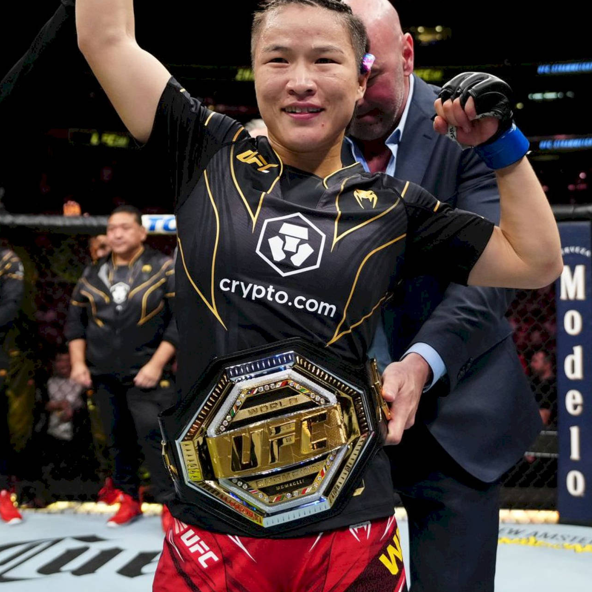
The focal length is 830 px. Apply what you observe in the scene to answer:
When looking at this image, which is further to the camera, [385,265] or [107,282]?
[107,282]

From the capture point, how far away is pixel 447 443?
1722mm

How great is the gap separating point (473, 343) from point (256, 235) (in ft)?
2.18

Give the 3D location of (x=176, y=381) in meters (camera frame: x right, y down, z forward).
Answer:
(-0.18, 0.13, 1.24)

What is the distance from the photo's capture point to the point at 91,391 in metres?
4.63

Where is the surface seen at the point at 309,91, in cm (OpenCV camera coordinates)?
(2, -30, 121)

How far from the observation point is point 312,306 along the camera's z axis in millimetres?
1191

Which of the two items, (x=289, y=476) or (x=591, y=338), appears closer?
(x=289, y=476)

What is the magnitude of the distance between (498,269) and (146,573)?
2673 mm

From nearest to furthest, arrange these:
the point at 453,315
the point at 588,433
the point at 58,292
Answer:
1. the point at 453,315
2. the point at 588,433
3. the point at 58,292

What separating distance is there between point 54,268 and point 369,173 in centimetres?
436

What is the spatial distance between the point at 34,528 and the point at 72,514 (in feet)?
1.19

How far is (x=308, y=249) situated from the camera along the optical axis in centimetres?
120

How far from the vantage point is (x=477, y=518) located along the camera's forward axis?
1.75 m

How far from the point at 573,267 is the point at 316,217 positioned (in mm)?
3292

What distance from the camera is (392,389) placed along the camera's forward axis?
1.38m

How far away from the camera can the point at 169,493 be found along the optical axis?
1.30 m

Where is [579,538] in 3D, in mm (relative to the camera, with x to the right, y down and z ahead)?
(1335, 1137, 3994)

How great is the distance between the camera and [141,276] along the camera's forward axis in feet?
14.6

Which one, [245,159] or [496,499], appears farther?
[496,499]

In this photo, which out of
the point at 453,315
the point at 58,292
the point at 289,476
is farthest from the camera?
the point at 58,292

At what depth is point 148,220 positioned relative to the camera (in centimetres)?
484

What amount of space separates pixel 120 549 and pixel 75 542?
0.92 feet
